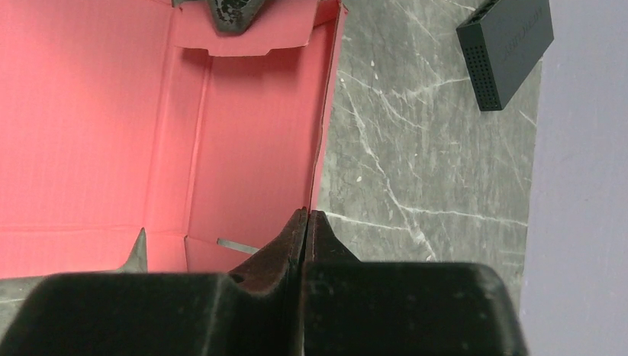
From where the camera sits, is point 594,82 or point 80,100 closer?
point 80,100

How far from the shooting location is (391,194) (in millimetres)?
297

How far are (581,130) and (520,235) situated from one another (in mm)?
168

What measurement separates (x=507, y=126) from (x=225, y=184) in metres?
0.38

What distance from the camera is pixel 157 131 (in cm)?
17.8

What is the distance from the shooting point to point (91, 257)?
16.6 cm

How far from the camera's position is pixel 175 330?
0.099 ft

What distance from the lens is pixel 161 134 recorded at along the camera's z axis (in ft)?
0.59

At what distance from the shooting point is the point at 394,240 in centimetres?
30.8

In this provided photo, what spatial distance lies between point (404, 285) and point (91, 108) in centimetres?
17.7

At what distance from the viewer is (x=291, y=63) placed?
0.527 ft

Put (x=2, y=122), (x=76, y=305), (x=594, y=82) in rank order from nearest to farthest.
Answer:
(x=76, y=305) → (x=2, y=122) → (x=594, y=82)

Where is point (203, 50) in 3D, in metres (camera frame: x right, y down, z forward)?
(-0.061, -0.071, 0.185)

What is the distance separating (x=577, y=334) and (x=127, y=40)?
0.63m

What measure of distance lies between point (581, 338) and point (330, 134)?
49.9 cm

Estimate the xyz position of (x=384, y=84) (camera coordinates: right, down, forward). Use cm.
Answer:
(6.0, -7.8, 27.5)

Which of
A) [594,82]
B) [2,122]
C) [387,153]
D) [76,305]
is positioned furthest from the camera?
[594,82]

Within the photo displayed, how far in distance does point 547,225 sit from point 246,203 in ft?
1.62

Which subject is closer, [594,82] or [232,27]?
[232,27]

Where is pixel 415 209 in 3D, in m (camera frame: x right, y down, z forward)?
(0.100, 0.031, 0.322)

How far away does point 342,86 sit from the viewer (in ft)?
0.82

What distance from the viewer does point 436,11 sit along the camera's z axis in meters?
0.30

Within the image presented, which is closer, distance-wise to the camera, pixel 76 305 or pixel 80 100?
pixel 76 305
